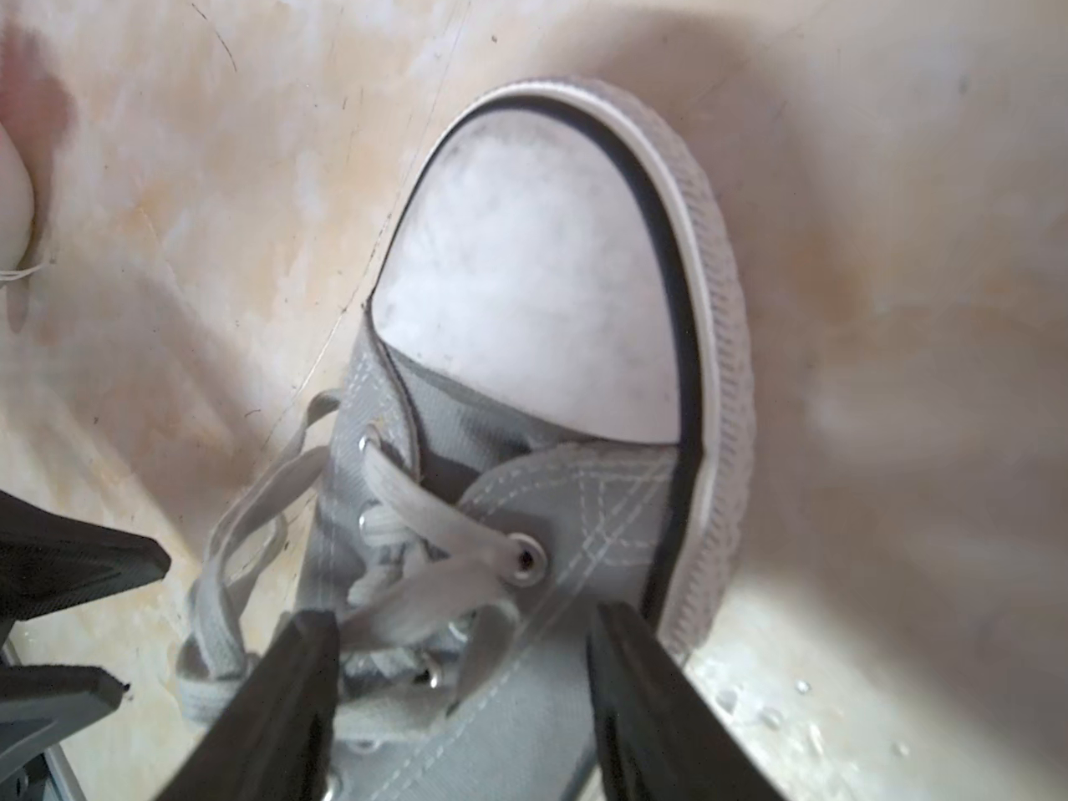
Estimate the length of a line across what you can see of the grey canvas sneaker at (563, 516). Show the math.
Physical size ≈ 8.6 cm
Endpoints: (342, 389), (716, 604)
Apparent size = √((716 - 342)² + (604 - 389)²) = 431 px
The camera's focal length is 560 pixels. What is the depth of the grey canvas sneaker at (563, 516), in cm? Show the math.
Distance = focal length × physical size / apparent size = 560 × 8.6 / 431 = 11.2 cm
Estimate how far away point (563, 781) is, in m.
0.108
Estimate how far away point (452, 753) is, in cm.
11.1
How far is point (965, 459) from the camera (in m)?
0.097
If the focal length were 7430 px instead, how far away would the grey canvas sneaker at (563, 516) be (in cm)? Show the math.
Distance = focal length × physical size / apparent size = 7430 × 8.6 / 431 = 148.3 cm
